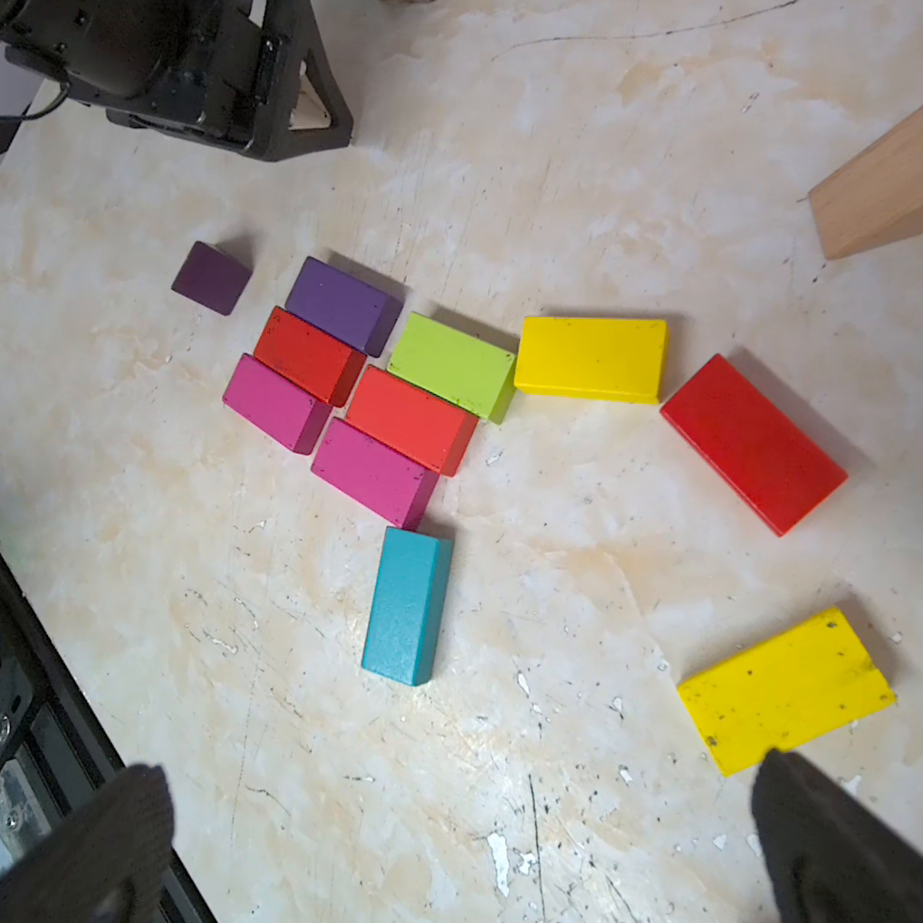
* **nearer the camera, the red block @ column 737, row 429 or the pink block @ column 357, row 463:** red block
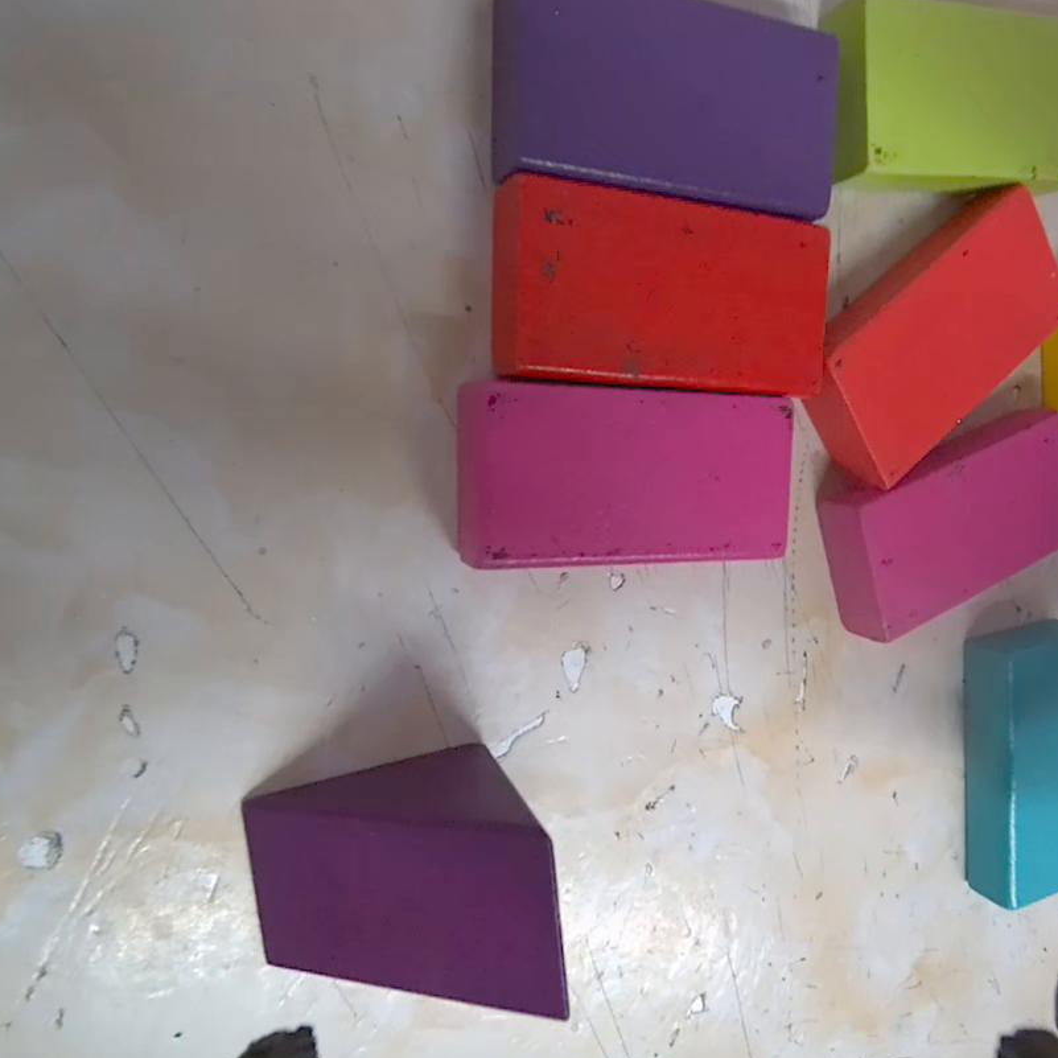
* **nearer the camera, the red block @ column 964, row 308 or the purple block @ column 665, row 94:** purple block
